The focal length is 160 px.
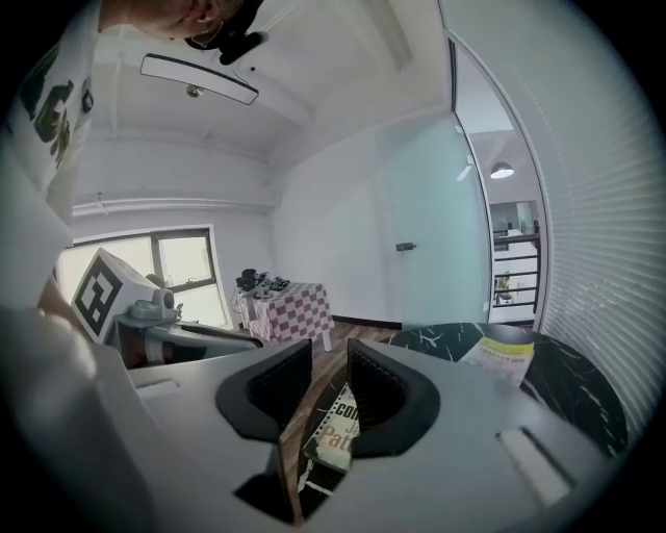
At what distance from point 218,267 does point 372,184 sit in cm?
246.2

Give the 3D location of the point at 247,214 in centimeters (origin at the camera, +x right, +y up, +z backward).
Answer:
(-150.9, 84.5, -251.3)

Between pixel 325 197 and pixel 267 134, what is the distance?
1.71 meters

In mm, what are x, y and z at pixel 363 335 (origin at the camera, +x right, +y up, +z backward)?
(374, -882, -1782)

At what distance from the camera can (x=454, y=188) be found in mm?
1163

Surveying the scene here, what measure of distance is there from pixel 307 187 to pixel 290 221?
59.7 centimetres

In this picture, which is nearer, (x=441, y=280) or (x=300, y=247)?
(x=441, y=280)

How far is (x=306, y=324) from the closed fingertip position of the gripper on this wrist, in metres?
1.37

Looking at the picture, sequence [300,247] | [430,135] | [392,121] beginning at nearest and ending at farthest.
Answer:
[430,135] < [392,121] < [300,247]

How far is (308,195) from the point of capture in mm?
2173

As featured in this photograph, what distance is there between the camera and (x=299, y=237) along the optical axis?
2.40 m

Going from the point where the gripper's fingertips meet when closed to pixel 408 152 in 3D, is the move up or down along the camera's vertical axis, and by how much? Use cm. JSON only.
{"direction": "up", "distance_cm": 117.9}

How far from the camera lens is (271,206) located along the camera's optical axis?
8.529 ft

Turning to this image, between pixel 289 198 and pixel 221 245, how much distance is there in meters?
1.33

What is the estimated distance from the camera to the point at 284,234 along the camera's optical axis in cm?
257.9

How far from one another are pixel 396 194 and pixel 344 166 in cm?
76.5

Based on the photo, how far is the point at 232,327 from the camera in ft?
7.24

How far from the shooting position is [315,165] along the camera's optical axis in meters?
2.02

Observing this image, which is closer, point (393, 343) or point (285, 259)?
point (393, 343)

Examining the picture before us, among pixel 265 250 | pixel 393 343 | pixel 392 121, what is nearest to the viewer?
pixel 393 343

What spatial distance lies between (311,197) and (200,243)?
1.96m

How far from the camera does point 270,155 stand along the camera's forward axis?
8.506 feet

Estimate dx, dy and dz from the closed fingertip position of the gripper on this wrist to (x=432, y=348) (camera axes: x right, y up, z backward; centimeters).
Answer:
(34.3, -23.5, -33.4)

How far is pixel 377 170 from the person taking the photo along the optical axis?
5.071 feet

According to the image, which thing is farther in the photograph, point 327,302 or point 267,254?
point 267,254

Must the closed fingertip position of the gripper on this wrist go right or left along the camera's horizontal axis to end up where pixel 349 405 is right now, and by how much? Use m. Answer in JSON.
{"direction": "right", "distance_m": 0.044}

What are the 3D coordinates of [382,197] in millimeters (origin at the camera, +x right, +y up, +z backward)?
(532, 703, -1572)
